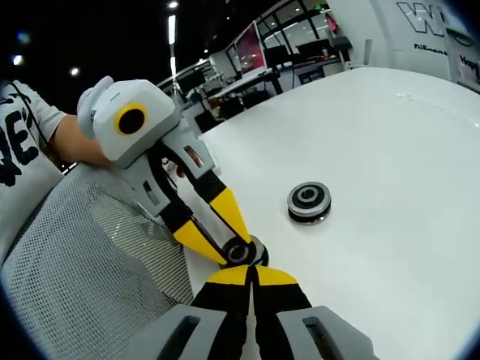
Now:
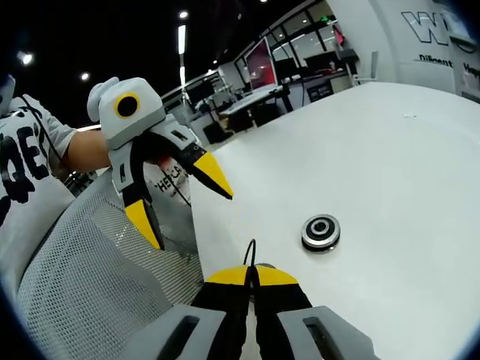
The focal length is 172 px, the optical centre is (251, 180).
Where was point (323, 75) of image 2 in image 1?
[316, 61]
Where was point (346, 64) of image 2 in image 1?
[339, 51]
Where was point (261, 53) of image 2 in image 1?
[251, 39]
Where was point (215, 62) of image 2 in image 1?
[206, 51]
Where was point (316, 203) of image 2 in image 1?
[304, 175]
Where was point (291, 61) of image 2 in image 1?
[283, 48]
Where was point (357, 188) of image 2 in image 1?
[347, 159]
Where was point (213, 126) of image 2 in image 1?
[204, 115]
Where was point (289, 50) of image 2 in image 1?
[281, 38]
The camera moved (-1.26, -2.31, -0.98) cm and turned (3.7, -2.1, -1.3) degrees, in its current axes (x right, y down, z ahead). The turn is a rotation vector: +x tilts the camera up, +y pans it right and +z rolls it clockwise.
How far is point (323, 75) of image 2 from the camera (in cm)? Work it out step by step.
Same point in image 1: (316, 61)
Lens distortion: too large to triangulate
Depth ≈ 167.8 cm
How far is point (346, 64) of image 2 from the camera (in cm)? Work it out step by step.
Same point in image 1: (339, 51)
Lens distortion: too large to triangulate
Depth ≈ 162.0 cm
